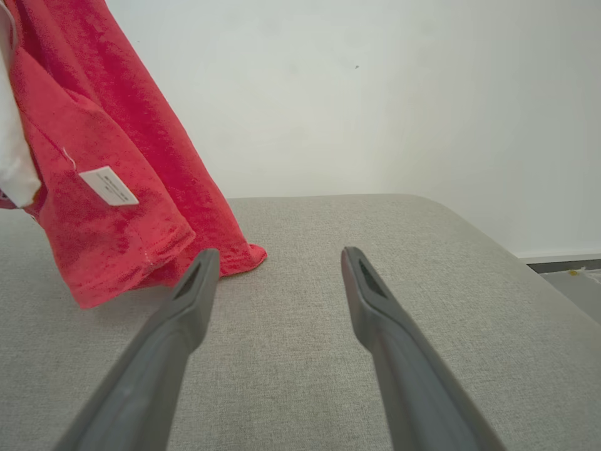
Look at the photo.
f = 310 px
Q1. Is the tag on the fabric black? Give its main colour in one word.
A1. White

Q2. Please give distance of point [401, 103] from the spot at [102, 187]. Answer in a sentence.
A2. The actual distance between point [401, 103] and the spot at [102, 187] is close to 650 mm.

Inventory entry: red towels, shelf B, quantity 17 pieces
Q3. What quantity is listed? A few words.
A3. 17 pieces

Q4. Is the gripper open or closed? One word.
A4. Open

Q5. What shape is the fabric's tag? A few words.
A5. A small rectangle

